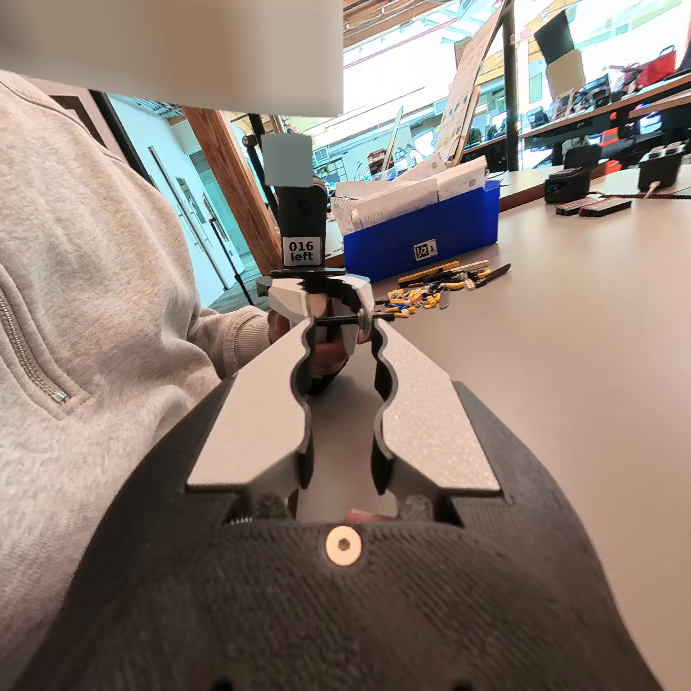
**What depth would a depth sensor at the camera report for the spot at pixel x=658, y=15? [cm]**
421.8 centimetres.

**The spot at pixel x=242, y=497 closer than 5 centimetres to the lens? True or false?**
False.

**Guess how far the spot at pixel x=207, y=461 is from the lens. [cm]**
6.8 centimetres.

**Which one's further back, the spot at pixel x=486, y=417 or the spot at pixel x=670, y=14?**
The spot at pixel x=670, y=14.

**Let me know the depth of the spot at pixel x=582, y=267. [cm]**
35.7 centimetres.

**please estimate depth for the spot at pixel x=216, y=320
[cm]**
35.7 centimetres.

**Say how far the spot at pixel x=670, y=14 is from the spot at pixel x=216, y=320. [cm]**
778.2 centimetres.

